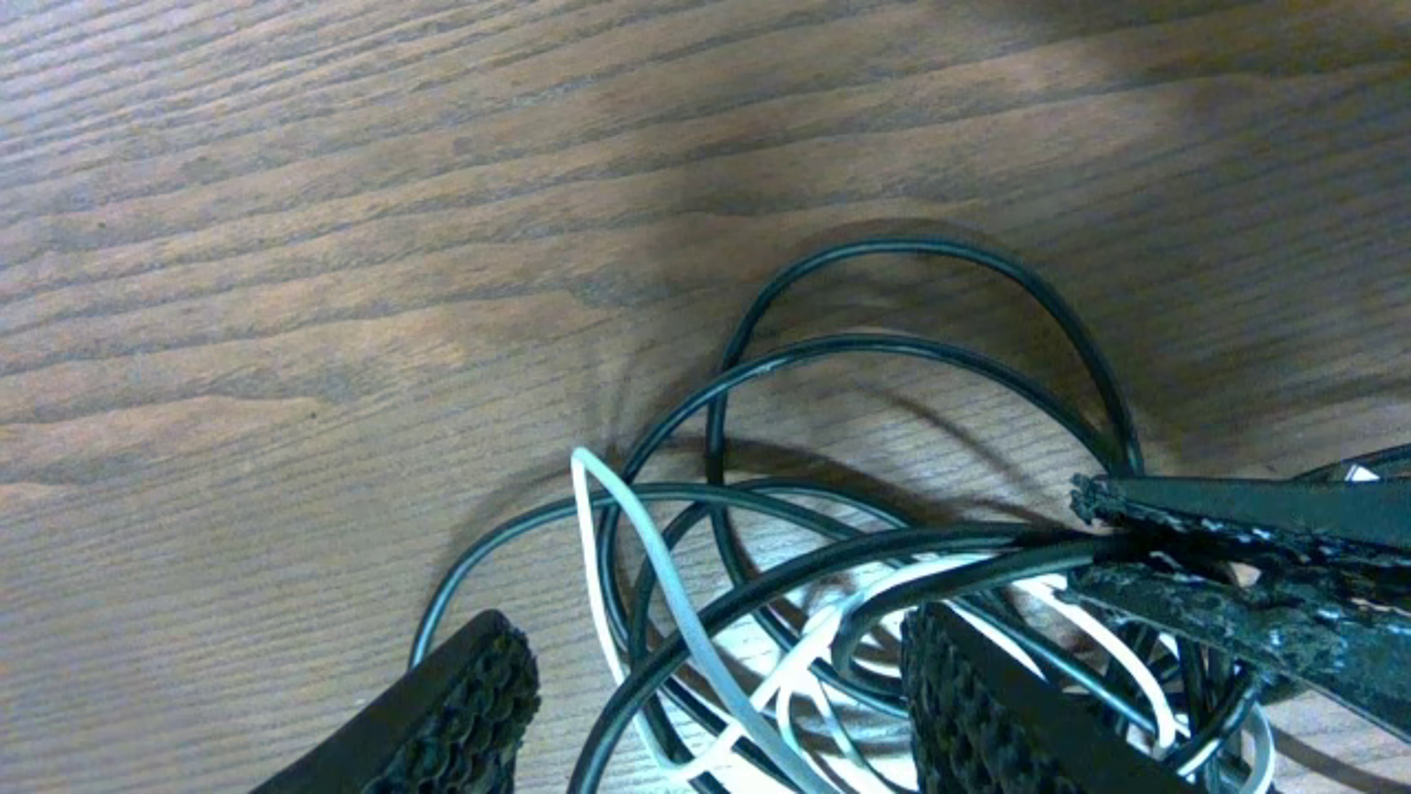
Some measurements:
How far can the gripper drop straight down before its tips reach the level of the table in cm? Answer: 9.3
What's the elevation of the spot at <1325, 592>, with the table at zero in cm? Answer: 8.8
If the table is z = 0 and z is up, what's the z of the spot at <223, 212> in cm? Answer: 0.0
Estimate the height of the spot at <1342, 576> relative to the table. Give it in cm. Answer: 8.8
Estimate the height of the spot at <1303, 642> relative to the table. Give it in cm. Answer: 9.0
